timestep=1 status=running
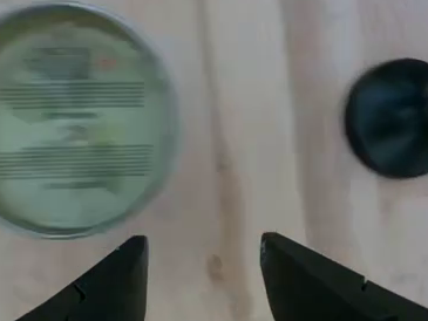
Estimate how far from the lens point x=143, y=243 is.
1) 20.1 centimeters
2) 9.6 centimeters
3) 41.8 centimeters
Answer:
2) 9.6 centimeters
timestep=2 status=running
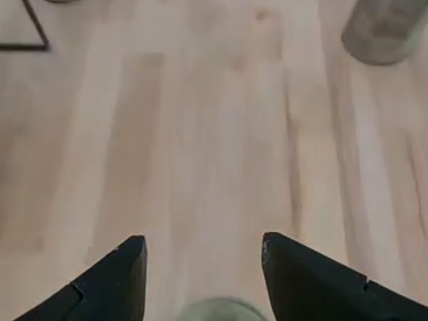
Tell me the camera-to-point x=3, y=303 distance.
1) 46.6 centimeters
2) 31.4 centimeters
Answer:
2) 31.4 centimeters
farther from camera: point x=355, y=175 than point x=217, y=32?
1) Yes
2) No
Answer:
2) No
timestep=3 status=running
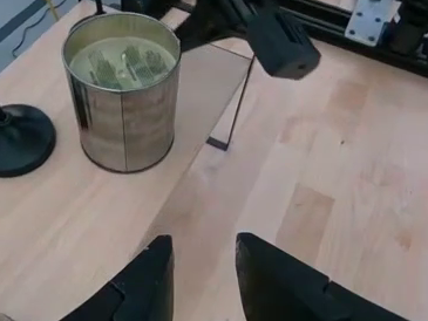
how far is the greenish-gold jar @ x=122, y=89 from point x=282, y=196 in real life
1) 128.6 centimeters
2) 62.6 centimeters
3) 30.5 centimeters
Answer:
3) 30.5 centimeters
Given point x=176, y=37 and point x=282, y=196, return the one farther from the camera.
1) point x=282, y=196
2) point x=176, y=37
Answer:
1) point x=282, y=196
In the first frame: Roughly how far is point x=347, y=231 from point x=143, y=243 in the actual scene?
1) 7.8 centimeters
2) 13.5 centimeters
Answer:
2) 13.5 centimeters
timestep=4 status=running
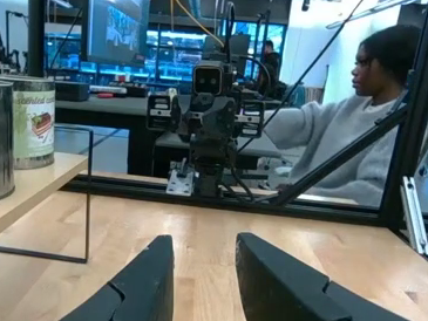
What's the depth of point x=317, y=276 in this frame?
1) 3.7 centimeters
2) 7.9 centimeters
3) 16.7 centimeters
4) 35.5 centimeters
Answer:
2) 7.9 centimeters
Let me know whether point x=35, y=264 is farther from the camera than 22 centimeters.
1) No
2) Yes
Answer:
2) Yes
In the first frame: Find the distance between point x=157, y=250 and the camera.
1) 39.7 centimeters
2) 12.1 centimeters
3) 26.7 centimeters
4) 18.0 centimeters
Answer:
4) 18.0 centimeters
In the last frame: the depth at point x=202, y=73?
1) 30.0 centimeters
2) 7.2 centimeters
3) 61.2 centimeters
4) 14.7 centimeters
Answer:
3) 61.2 centimeters
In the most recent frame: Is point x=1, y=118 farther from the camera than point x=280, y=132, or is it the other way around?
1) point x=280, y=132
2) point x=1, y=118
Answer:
1) point x=280, y=132
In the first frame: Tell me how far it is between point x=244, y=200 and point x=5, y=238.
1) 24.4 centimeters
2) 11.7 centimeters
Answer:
2) 11.7 centimeters
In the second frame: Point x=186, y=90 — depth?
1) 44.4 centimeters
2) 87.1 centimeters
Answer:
1) 44.4 centimeters
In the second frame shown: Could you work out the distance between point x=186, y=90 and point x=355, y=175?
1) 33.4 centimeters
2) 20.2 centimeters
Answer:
2) 20.2 centimeters
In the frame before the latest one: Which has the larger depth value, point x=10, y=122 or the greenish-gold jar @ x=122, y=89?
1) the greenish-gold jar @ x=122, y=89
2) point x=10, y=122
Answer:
2) point x=10, y=122
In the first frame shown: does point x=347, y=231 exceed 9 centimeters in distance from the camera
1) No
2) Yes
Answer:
2) Yes
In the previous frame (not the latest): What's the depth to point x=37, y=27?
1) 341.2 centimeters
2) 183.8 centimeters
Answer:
2) 183.8 centimeters
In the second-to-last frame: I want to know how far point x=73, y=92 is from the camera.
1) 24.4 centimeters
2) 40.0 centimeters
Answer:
1) 24.4 centimeters
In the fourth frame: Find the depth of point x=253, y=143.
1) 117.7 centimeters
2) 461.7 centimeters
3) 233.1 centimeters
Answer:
1) 117.7 centimeters
